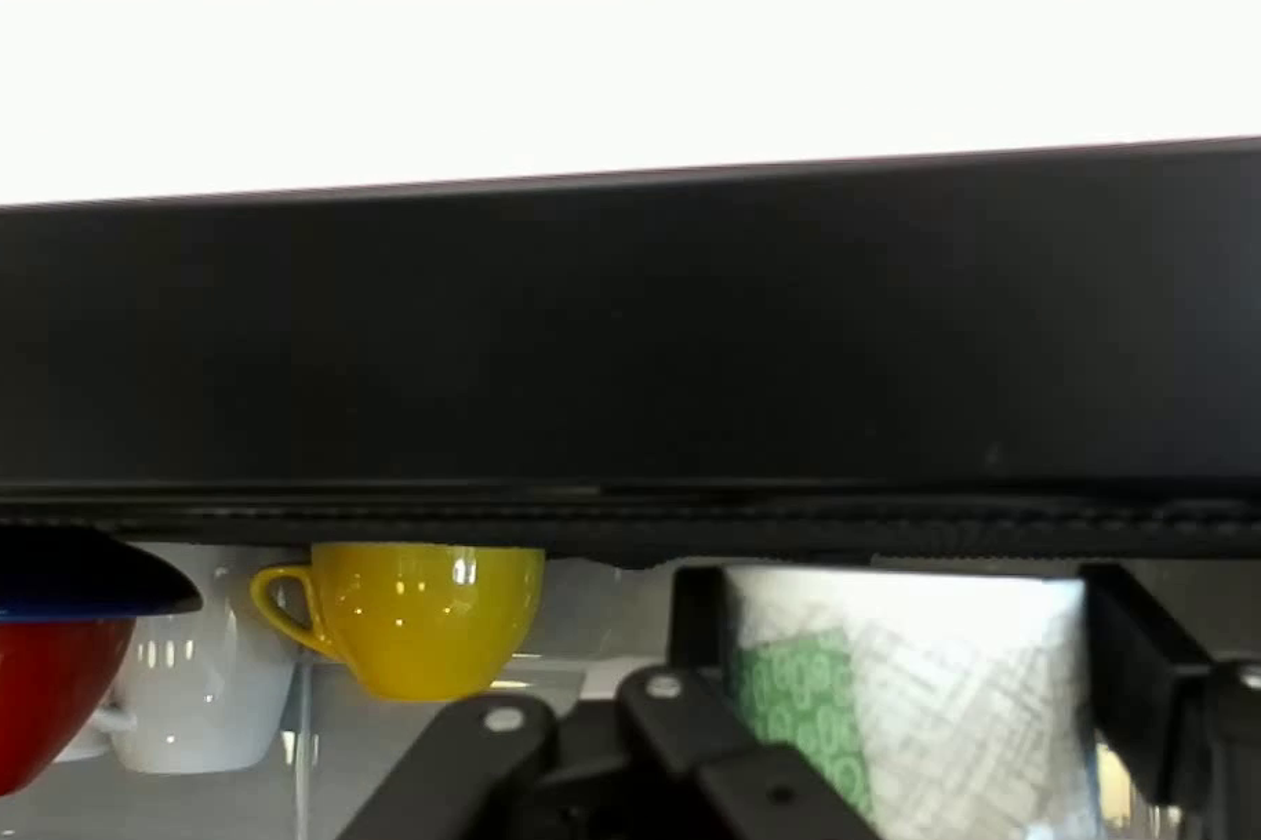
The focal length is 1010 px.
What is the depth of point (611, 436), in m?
0.153
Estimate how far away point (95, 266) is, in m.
0.167
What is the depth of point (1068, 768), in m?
0.148
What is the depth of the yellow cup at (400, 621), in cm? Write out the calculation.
Physical size ≈ 10.7 cm
Edge pixels: (267, 619), (529, 624)
Apparent size = sqrt((529 - 267)^2 + (624 - 619)^2) = 262 px
Distance from the camera = focal length * physical size / apparent size = 1010 * 10.7 / 262 = 41.2 cm
